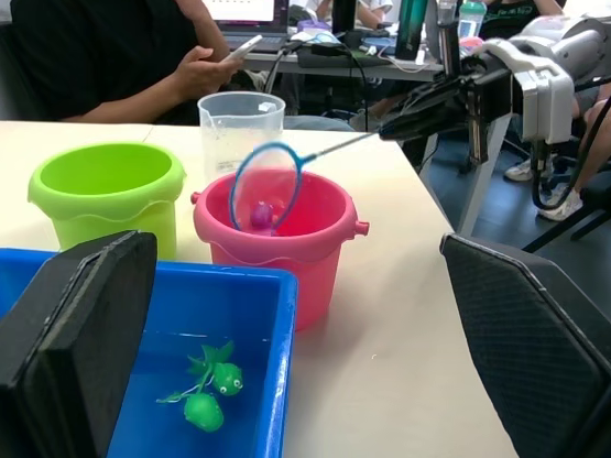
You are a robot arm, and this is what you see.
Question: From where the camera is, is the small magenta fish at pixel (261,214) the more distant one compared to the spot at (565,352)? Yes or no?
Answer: yes

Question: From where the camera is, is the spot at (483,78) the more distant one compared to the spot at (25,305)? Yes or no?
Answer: yes

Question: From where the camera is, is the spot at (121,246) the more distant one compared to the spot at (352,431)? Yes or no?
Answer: no

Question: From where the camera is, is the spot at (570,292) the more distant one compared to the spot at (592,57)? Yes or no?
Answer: no

